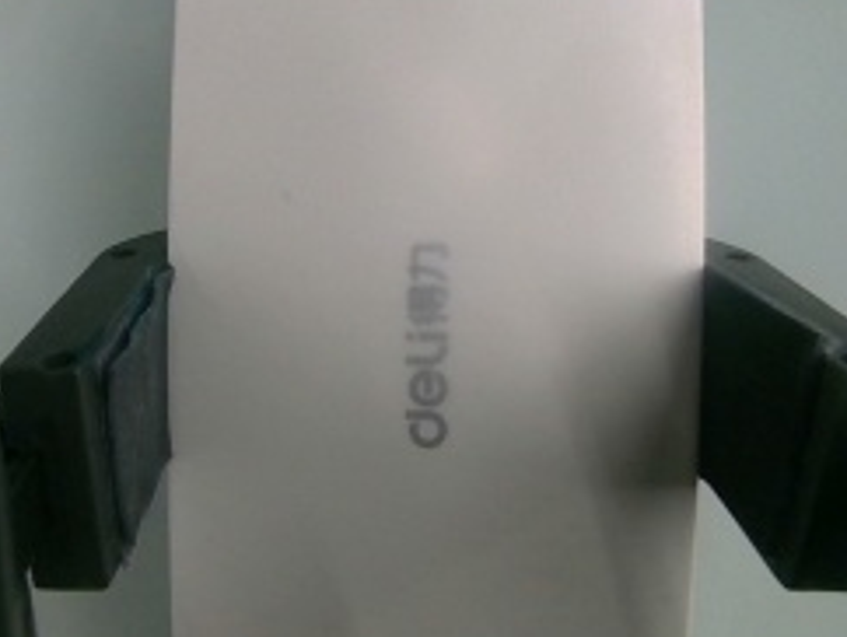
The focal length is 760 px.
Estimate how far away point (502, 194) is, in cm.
8.6
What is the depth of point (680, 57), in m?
0.086
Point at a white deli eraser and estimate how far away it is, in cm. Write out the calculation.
Position in the image: (439, 176)
Endpoints: (176, 262), (701, 262)
Size in the image = 701 - 176 = 525 px
Physical size ≈ 6.0 cm
Distance from the camera = focal length · physical size / size in the image = 760 · 6.0 / 525 = 8.7 cm
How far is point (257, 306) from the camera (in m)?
0.087
